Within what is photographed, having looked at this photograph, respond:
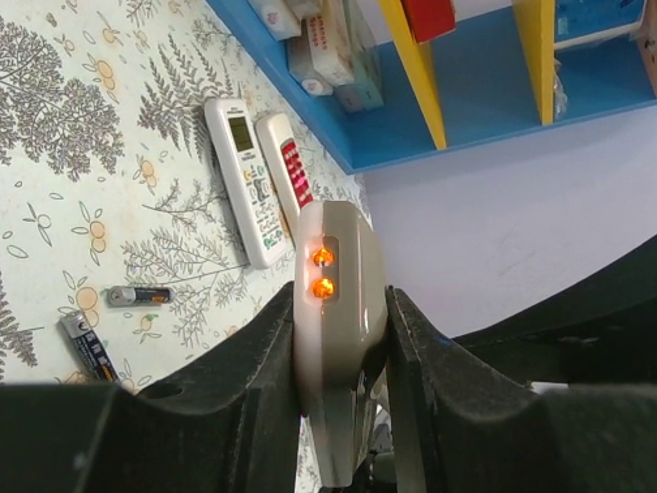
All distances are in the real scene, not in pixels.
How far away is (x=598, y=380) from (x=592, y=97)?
51.3cm

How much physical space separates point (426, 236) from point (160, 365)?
589mm

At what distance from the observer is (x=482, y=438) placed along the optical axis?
4.5 cm

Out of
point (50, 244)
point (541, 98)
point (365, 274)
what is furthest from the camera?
point (541, 98)

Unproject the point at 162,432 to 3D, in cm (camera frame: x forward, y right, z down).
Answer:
(4.5, -1.4, 1.6)

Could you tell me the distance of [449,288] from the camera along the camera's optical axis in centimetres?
81.1

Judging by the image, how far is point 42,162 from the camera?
0.24 m

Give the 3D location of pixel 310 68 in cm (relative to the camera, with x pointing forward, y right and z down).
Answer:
(53.0, -1.8, -18.5)

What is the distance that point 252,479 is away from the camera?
0.07m

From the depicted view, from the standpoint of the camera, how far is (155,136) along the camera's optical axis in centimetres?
32.7

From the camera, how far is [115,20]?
1.010ft

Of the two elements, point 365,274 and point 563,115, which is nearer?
point 365,274

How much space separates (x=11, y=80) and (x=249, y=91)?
0.25m

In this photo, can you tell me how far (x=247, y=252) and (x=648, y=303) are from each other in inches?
11.88

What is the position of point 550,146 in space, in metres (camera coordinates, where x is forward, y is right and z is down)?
(0.755, 0.337, -0.151)

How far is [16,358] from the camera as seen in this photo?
0.699 feet

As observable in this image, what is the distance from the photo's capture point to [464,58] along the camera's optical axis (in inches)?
27.42

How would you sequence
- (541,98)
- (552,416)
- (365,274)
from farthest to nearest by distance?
(541,98) > (365,274) > (552,416)

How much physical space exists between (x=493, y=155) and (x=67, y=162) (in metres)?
0.66

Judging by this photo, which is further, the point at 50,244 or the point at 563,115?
the point at 563,115

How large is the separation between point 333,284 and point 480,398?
0.165 ft

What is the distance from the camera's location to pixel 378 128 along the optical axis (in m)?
0.71

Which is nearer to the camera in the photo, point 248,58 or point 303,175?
point 248,58
